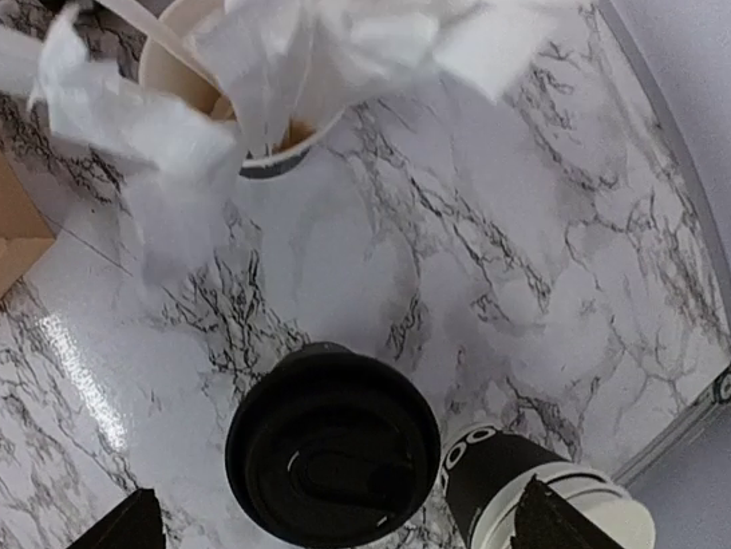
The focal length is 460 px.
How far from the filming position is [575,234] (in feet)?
1.017

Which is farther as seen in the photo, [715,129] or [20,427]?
[715,129]

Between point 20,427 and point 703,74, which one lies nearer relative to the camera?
point 20,427

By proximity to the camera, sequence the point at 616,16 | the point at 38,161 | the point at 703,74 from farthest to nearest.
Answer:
the point at 616,16 → the point at 703,74 → the point at 38,161

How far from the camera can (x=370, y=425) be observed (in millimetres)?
167

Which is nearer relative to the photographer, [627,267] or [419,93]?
[419,93]

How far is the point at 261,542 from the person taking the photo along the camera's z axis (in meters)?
0.283

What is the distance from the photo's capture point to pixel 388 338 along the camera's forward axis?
29.1cm

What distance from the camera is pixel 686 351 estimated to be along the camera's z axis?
33.6 cm

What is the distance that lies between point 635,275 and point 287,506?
0.994ft

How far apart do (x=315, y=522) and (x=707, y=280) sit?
0.382 metres

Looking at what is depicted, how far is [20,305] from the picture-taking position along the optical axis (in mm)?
249

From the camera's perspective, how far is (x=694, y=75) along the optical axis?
29.3cm

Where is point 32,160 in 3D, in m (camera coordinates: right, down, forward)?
(-0.221, -0.079, 0.246)

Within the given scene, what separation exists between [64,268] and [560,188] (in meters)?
0.341

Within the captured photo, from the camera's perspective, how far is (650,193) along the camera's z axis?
0.321 metres

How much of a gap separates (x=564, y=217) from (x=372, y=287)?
0.483ft

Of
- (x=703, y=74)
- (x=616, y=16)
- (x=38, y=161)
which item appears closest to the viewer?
(x=38, y=161)

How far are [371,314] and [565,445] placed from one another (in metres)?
0.187

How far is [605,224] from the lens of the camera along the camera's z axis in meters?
0.314

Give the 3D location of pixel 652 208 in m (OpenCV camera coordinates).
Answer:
(0.233, -0.054, 0.322)

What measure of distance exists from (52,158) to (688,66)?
48.5cm

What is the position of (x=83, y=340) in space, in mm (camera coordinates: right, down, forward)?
(-182, 42, 258)
